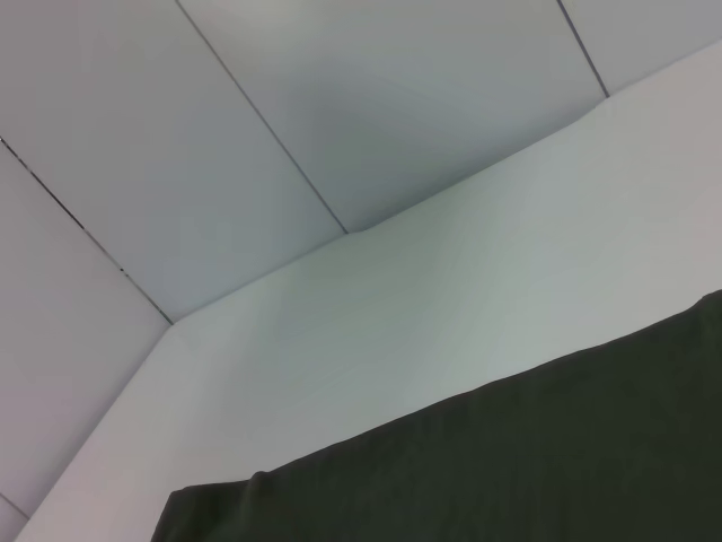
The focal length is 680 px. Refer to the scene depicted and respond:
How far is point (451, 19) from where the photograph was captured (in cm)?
81.1

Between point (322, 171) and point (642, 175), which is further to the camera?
point (322, 171)

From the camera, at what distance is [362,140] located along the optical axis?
92.4 centimetres

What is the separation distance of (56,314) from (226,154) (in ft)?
1.18

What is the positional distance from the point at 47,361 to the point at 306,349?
0.46 meters

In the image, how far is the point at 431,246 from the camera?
2.634 feet

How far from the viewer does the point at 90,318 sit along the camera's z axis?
3.569 ft

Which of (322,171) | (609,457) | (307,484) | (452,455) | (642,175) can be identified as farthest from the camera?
(322,171)

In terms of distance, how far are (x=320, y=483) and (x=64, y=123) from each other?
732 mm

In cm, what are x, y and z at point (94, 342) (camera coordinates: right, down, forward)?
(-42.8, 10.7, 107.9)

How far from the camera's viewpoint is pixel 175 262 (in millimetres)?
1121

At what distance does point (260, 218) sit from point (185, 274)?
0.19m

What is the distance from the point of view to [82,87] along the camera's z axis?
0.98 m

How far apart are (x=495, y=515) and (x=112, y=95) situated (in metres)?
0.81

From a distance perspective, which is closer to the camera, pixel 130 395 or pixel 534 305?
pixel 534 305

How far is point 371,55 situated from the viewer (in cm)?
85.6

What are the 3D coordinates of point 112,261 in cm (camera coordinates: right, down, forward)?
(-42.5, -2.2, 114.6)

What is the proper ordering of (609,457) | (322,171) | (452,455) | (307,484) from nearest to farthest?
(609,457) < (452,455) < (307,484) < (322,171)

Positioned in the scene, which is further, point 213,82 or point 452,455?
point 213,82

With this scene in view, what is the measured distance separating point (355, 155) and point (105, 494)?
1.729 feet

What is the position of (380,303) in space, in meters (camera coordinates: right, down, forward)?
(0.015, 0.032, 0.764)

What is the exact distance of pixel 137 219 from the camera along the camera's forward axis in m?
1.09

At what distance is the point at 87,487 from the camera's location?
851 mm
